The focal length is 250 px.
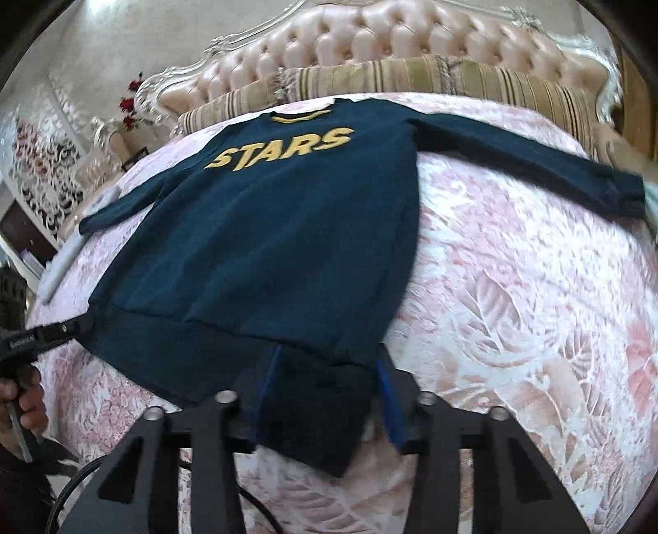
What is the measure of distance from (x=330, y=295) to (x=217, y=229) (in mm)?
118

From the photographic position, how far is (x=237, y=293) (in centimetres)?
15.2

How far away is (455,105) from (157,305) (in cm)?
51.4

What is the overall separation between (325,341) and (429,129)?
24.6 cm

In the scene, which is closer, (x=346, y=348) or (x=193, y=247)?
(x=346, y=348)

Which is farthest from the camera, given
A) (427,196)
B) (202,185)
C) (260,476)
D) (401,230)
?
(202,185)

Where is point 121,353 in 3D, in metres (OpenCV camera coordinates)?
(-0.164, 0.055, 0.150)

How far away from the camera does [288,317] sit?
135mm

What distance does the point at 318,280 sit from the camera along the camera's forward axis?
146 millimetres

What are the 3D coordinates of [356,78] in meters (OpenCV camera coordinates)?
(0.094, -0.634, 0.585)

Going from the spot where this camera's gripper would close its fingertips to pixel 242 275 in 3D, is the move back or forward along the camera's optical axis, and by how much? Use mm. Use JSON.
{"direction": "forward", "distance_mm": 28}

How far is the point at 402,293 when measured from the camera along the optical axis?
13.7 cm

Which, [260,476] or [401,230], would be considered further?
[401,230]

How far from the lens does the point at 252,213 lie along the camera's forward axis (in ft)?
0.641

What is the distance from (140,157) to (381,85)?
1.573 metres

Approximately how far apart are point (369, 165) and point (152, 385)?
0.239 meters

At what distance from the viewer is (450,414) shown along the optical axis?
0.064 meters

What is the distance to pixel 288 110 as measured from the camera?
0.453 metres

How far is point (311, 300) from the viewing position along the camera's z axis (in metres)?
0.138

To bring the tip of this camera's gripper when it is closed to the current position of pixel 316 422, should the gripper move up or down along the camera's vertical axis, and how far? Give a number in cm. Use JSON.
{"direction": "down", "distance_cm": 2.6}

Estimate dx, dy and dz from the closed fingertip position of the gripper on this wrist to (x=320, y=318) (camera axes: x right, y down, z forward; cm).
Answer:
(-0.3, -1.9, 0.1)

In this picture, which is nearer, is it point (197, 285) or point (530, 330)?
point (530, 330)

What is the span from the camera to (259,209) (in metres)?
0.197

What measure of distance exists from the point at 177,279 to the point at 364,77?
0.782m

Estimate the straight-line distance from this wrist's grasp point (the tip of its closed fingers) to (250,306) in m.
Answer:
0.054

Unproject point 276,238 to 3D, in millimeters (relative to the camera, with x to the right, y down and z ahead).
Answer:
(-33, -32, 170)

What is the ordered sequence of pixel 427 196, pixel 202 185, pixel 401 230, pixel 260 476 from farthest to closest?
pixel 202 185
pixel 427 196
pixel 401 230
pixel 260 476
